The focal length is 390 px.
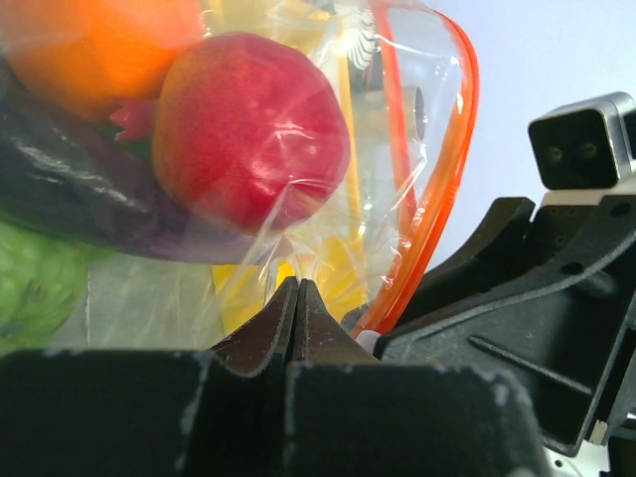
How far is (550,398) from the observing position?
143 millimetres

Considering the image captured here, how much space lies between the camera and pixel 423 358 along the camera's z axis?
130 mm

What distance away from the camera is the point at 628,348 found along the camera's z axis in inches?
5.72

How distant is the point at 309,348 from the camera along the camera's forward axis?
80 mm

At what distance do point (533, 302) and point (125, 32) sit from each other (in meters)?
0.184

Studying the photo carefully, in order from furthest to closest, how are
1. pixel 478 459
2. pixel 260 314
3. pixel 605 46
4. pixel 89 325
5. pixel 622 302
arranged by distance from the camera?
1. pixel 605 46
2. pixel 89 325
3. pixel 622 302
4. pixel 260 314
5. pixel 478 459

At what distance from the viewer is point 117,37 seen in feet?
0.481

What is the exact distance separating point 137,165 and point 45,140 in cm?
3.3

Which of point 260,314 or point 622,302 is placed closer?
point 260,314

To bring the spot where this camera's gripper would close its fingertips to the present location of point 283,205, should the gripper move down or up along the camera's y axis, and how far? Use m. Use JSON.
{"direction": "up", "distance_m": 0.031}

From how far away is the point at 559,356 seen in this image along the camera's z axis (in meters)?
0.147

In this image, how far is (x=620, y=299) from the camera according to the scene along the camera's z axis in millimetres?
140

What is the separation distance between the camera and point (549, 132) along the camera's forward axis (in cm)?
20.4

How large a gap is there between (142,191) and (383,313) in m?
0.108

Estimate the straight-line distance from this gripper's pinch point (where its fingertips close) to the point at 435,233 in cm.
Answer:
6.1

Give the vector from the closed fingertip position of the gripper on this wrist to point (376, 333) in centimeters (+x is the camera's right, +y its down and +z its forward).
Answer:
(2.9, 1.8, 0.1)

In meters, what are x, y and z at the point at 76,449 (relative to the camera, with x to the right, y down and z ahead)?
(-0.018, 0.016, 0.029)

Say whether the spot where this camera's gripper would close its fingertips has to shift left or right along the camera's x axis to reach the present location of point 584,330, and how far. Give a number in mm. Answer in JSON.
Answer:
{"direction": "right", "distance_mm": 107}

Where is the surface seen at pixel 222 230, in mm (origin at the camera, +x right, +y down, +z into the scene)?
(-39, -4, 159)

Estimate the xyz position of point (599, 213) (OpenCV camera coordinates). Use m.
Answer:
(0.112, -0.011, 0.152)

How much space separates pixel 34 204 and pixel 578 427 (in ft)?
0.713

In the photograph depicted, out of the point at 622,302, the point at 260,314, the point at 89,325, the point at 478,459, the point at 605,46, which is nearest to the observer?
the point at 478,459

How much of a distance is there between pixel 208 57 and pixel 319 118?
0.047 metres

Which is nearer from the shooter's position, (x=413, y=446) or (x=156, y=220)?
(x=413, y=446)

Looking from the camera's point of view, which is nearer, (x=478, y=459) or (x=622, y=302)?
(x=478, y=459)

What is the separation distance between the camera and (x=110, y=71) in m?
0.149

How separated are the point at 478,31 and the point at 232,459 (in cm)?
87.1
